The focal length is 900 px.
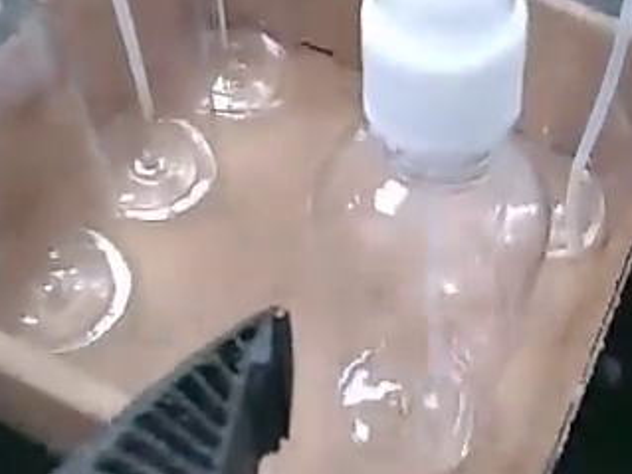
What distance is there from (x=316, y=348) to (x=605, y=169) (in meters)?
0.088

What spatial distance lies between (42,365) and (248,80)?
12.5cm

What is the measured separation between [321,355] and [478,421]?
0.139ft

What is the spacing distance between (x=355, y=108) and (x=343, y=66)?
17mm

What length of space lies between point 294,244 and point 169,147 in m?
0.046

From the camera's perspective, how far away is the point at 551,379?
22.3cm

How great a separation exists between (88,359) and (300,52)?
0.117 m

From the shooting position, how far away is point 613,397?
8.66 inches

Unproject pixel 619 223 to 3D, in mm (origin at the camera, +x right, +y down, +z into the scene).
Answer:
(80, -4, 231)

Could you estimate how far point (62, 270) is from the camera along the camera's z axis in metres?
0.234

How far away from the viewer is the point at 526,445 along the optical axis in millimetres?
211

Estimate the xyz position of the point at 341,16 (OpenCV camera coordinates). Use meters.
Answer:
(0.008, -0.066, 0.267)

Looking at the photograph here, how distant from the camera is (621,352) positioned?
0.227 m

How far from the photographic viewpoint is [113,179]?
0.249 m

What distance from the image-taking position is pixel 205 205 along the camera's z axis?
0.837 feet

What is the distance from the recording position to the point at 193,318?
236 millimetres

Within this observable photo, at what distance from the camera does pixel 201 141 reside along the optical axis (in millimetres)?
260

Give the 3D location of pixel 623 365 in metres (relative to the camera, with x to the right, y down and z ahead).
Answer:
(0.078, 0.033, 0.225)
